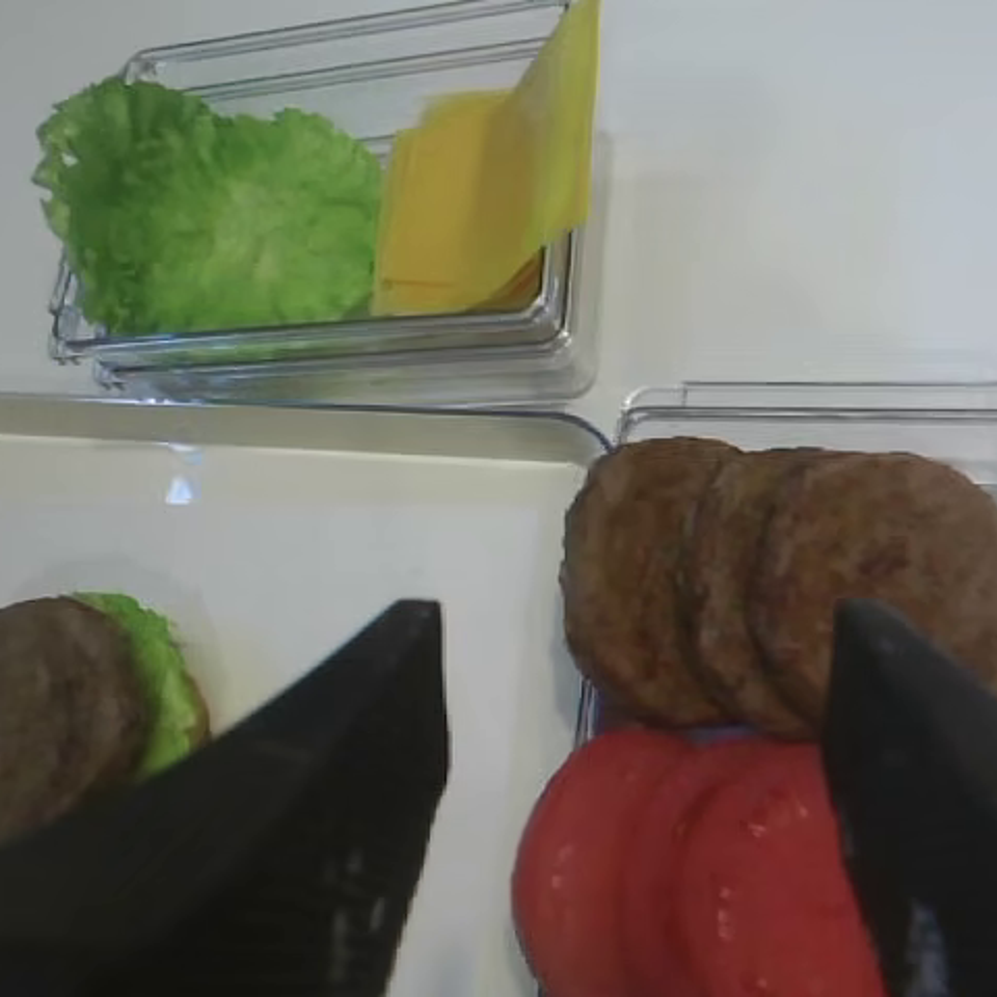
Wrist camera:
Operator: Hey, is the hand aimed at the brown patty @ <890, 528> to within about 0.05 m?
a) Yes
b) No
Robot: b
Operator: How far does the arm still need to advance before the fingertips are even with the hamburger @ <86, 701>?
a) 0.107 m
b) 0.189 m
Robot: b
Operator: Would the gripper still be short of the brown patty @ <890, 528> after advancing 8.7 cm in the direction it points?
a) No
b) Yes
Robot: b
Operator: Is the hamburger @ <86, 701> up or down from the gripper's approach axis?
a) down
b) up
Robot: a
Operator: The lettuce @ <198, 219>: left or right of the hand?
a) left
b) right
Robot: a
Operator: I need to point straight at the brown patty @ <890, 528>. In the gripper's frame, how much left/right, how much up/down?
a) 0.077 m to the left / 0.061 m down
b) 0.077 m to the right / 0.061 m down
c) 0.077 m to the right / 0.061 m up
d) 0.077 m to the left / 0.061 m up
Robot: b
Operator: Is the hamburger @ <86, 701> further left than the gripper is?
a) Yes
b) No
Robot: a
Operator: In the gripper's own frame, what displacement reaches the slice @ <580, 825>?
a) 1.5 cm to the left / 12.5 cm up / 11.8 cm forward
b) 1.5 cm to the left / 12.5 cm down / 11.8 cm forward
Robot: b
